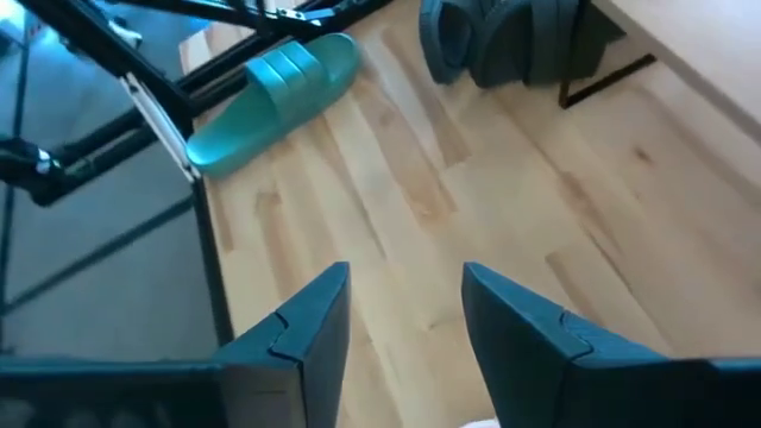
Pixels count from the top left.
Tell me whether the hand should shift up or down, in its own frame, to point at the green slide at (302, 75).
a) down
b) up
b
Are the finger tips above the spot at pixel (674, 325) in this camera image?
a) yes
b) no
a
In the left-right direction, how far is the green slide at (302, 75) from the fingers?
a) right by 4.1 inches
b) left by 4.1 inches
b
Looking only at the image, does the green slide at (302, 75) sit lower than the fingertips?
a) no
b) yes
a
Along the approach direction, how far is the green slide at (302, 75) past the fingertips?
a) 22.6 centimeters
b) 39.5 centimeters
b
